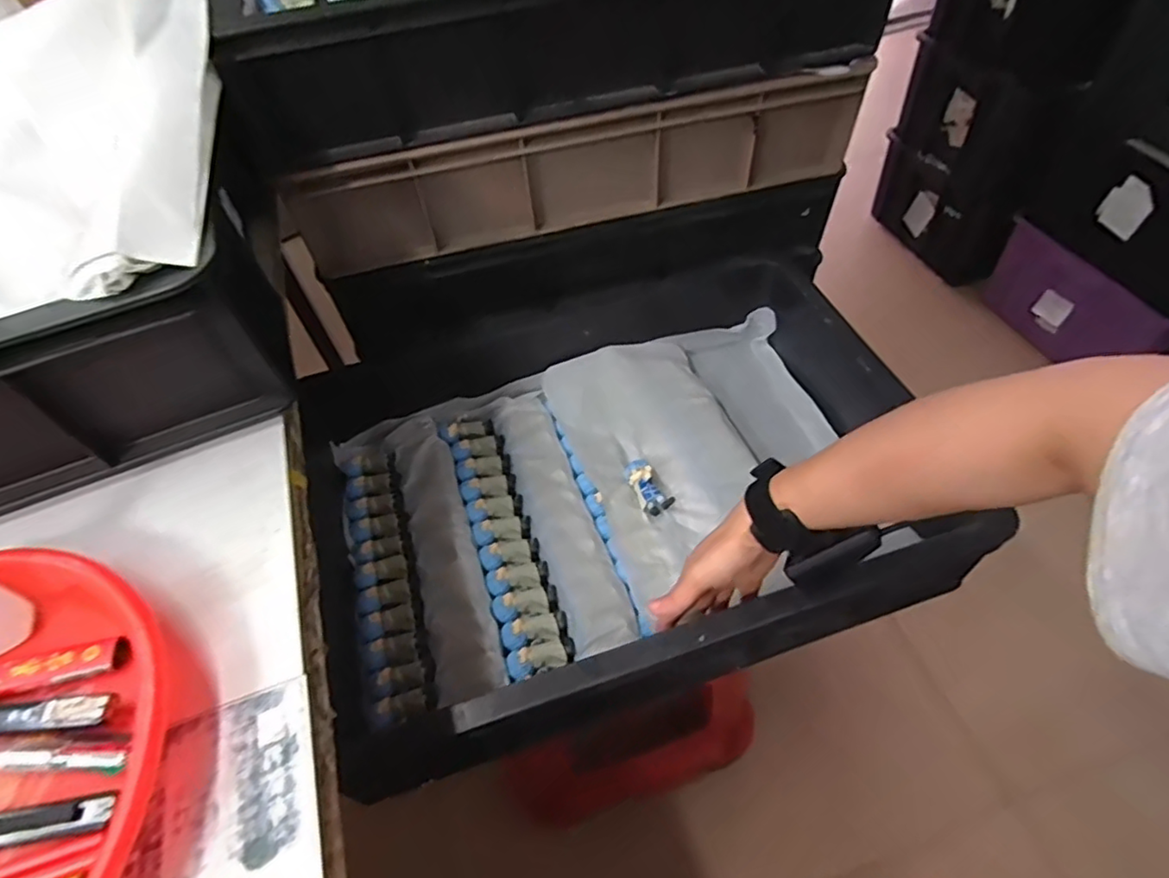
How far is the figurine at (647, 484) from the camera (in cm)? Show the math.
Edge pixels: (629, 463), (664, 511)
Physical size ≈ 6.0 cm
Size in pixels = sqrt((664 - 629)^2 + (511 - 463)^2) = 59 px
Focal length ≈ 620 px
Distance = focal length * physical size / size in pixels = 620 * 6.0 / 59 = 63.1 cm
